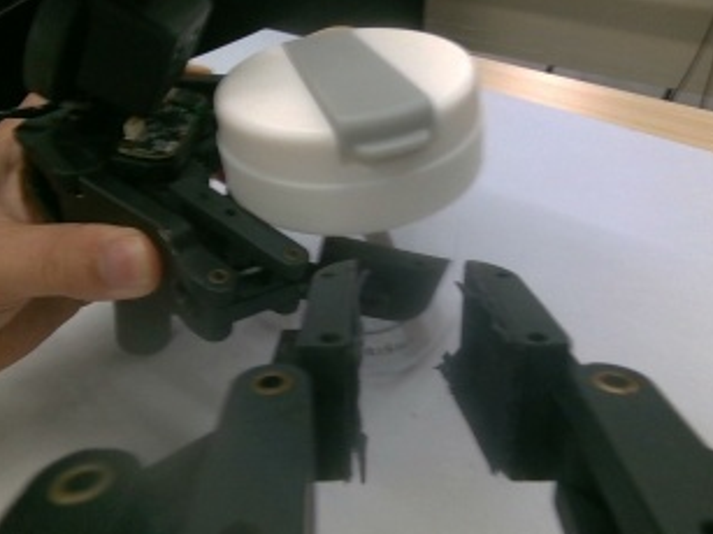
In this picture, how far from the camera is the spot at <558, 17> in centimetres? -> 132.7 cm
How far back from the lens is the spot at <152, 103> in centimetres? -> 14.0 cm
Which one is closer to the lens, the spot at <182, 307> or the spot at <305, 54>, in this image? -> the spot at <182, 307>
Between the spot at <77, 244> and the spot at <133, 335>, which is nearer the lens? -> the spot at <77, 244>
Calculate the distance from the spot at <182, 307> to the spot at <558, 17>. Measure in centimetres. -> 148.8 cm
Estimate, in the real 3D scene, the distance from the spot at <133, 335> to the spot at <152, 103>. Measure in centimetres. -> 10.7 cm
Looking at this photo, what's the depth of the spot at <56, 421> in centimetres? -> 20.6 cm
